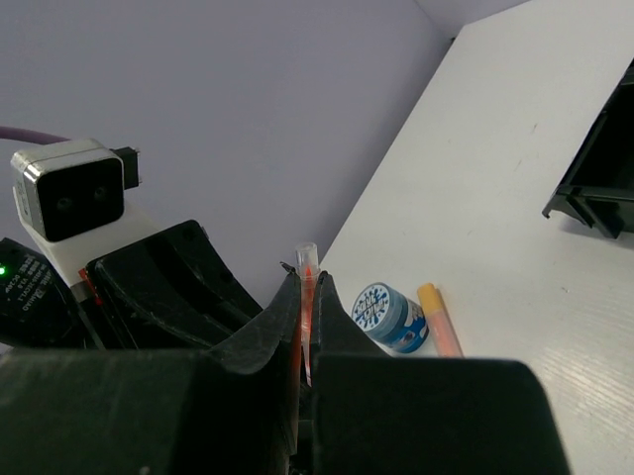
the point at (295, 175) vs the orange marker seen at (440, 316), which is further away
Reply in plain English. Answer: The point at (295, 175) is the farther one.
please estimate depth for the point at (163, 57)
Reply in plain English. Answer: 60.3 centimetres.
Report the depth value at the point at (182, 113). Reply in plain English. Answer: About 62.8 centimetres from the camera.
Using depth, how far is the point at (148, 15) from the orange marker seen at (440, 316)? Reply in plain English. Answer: About 60.1 centimetres, straight-line.
